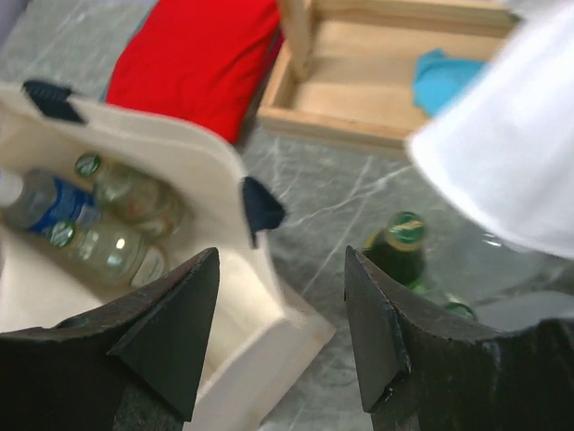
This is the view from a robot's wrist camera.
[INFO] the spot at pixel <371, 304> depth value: 95 millimeters
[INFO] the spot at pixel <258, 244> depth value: 214 millimeters
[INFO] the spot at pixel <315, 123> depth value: 463 millimeters
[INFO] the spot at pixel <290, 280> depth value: 454 millimeters
